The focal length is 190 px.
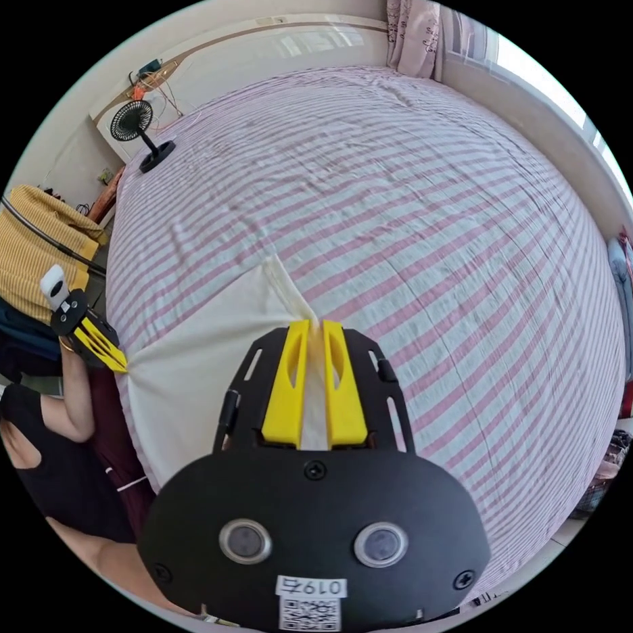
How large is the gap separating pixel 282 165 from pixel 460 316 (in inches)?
16.87

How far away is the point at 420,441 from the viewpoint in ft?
0.57

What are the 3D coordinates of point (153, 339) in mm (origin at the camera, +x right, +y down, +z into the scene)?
(-285, 38, 258)

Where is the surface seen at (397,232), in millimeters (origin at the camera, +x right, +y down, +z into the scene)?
(120, -125, 254)

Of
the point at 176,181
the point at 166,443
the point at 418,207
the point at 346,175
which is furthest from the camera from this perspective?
the point at 176,181

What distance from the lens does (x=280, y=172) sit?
1.051 ft

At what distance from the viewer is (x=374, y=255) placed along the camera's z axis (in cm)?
24.6

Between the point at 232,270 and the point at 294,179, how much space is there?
0.21 meters

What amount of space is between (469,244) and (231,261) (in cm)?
38.2

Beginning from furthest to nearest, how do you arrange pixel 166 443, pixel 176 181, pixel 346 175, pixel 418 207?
pixel 176 181 > pixel 346 175 > pixel 418 207 > pixel 166 443

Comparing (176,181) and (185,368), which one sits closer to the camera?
(185,368)

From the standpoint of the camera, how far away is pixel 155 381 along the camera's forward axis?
0.737ft

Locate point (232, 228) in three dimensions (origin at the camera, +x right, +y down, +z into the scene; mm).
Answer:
(-148, -156, 297)

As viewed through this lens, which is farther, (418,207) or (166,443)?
(418,207)

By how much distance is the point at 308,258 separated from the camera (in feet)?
0.85

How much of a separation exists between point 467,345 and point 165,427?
0.45 meters

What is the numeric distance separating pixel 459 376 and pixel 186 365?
363mm

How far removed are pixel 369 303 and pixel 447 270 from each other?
128 mm

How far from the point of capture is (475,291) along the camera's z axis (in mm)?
214

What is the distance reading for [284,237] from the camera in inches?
10.90

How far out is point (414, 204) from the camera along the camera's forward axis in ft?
0.89

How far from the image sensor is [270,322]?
21.6 cm
